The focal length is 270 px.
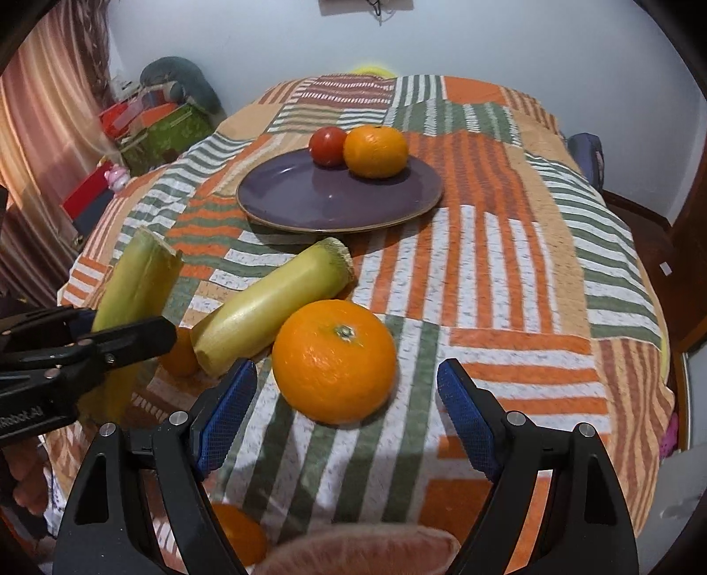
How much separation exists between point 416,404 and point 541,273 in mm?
137

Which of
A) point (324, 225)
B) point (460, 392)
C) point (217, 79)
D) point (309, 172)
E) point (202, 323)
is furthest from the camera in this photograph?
point (217, 79)

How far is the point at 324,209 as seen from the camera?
230mm

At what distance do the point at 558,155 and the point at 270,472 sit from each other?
19.88 inches

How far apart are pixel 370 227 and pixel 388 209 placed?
0.049 metres

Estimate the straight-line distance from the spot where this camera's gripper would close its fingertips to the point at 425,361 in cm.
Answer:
5.0

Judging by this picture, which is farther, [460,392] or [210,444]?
[460,392]

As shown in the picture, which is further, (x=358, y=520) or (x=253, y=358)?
(x=253, y=358)

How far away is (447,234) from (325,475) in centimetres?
18.1

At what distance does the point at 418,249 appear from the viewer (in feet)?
0.628

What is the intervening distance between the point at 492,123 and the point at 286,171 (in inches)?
11.91

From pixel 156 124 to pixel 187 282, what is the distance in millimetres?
1428

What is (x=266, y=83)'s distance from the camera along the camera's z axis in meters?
1.088

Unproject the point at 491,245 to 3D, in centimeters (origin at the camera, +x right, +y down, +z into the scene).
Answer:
(11.3, -3.7, 19.0)

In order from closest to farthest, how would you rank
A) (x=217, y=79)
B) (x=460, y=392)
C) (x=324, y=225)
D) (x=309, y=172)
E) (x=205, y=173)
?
1. (x=460, y=392)
2. (x=324, y=225)
3. (x=309, y=172)
4. (x=205, y=173)
5. (x=217, y=79)

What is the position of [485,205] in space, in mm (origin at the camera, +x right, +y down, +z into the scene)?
(124, -78, 212)

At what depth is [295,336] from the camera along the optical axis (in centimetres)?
12.4

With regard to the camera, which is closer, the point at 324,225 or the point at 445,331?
the point at 445,331

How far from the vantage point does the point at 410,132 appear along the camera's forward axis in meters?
0.325

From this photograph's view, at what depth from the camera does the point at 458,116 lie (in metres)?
0.326

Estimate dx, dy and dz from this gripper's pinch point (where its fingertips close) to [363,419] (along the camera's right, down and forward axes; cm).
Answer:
(0.8, 3.0, 0.4)

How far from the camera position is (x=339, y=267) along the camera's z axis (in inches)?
6.58

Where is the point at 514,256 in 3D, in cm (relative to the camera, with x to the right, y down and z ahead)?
(13.0, -2.8, 18.0)

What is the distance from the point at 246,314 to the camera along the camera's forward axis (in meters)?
0.150

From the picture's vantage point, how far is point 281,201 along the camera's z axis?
0.233 meters

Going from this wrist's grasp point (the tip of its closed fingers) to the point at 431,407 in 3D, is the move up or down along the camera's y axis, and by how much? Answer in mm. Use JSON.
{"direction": "down", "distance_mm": 25}

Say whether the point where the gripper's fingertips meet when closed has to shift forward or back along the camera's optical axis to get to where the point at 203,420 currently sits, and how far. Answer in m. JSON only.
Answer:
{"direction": "back", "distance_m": 0.060}
